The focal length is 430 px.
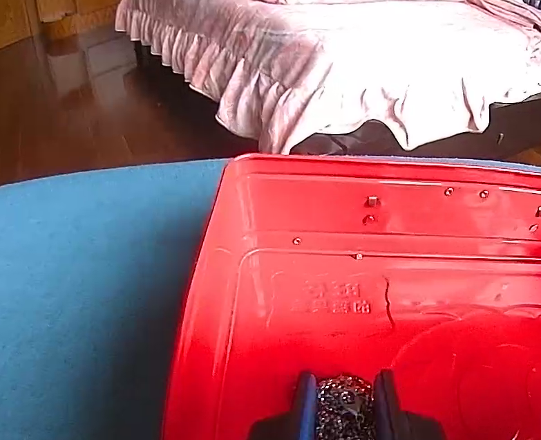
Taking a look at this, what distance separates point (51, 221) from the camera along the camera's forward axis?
28.5cm

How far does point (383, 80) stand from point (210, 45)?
504 millimetres

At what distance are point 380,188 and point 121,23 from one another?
85.62 inches

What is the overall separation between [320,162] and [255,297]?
0.079m

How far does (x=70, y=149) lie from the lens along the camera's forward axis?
1.463 meters

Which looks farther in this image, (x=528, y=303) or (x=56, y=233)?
(x=56, y=233)

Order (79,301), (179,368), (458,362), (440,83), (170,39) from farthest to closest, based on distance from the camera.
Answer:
(170,39)
(440,83)
(79,301)
(458,362)
(179,368)

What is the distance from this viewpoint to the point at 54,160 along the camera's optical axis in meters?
1.415

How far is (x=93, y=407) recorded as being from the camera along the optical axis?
0.181 m

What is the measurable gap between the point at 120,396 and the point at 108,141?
1.453 meters

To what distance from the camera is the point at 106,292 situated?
0.235 metres

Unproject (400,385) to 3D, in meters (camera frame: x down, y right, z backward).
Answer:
(0.077, 0.060, -0.182)

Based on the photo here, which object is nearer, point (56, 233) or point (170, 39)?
point (56, 233)

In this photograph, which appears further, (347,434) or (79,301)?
(79,301)

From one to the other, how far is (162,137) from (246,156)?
52.94 inches

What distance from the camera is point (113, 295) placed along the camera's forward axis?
0.232 meters

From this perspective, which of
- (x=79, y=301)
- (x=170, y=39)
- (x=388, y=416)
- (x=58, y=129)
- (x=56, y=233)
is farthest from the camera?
(x=58, y=129)

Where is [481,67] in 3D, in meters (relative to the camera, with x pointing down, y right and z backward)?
(-0.393, 0.498, -0.908)

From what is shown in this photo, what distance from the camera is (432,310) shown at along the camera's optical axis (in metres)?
0.213

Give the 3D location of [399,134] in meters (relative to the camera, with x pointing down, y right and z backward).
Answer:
(-0.182, 0.261, -0.845)

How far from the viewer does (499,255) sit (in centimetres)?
23.4

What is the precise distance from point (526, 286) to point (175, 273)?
0.209 metres

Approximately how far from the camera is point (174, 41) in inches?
51.60
